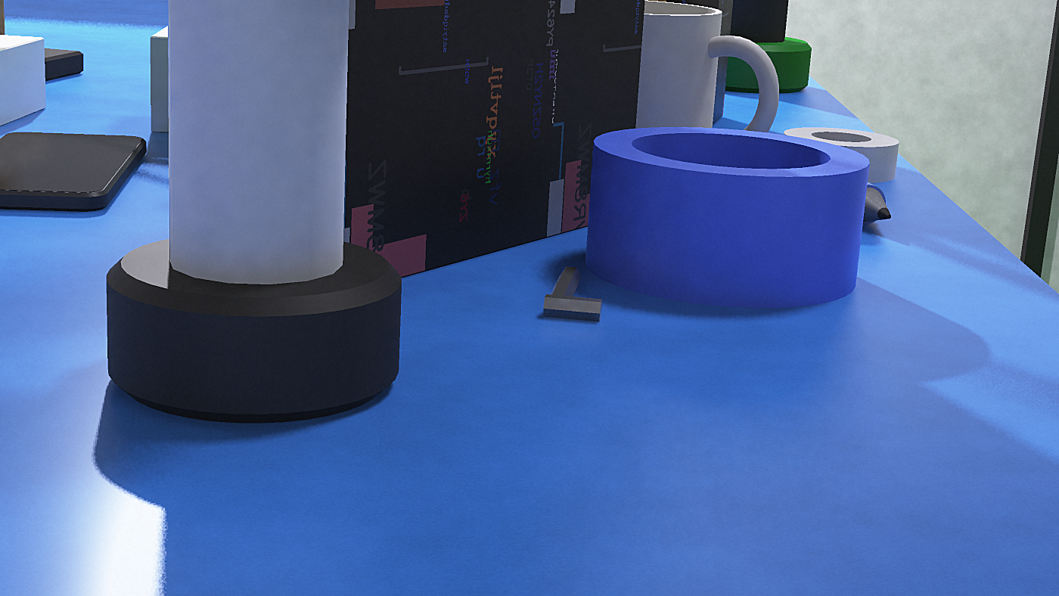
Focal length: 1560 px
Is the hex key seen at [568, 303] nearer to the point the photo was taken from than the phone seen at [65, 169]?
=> Yes
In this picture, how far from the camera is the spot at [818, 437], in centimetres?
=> ~43.1 cm
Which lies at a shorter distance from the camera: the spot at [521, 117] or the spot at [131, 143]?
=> The spot at [521, 117]
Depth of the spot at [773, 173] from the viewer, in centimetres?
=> ~55.2 cm
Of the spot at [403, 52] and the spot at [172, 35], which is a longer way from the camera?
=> The spot at [403, 52]
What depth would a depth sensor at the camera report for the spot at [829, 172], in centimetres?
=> ~56.1 cm
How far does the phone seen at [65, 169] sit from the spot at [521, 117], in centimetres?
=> ~21.6 cm
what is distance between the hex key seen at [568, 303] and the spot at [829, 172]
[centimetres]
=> ~11.1 cm
